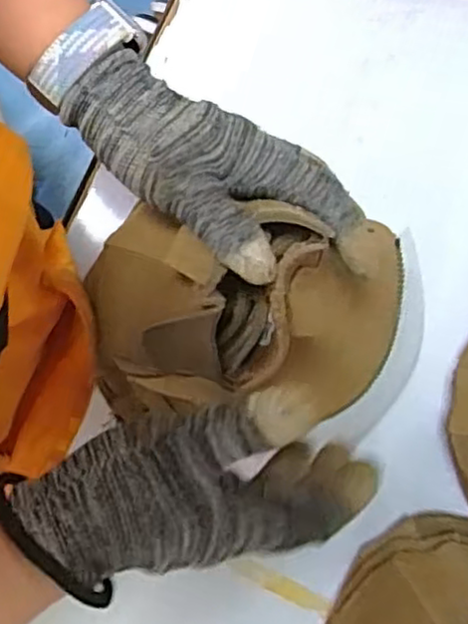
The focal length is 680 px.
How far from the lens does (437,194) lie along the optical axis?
60.8 centimetres

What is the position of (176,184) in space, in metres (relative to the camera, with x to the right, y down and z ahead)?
(-0.027, -0.060, 0.315)

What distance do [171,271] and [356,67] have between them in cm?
32.7

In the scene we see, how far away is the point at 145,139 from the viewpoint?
0.32 meters

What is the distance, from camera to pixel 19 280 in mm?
376

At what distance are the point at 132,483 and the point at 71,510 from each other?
28 millimetres

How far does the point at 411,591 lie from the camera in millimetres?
503

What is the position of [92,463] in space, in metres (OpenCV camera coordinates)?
(-0.063, 0.062, 0.312)

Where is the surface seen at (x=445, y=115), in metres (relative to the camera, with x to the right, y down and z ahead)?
(0.185, -0.177, 0.612)

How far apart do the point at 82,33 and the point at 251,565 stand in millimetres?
443

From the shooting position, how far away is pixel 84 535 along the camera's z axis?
0.30m

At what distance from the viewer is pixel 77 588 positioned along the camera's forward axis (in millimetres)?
306

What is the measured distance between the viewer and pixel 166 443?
0.31 meters

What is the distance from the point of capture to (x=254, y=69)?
1.936 ft

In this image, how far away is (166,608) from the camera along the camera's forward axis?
1.998ft
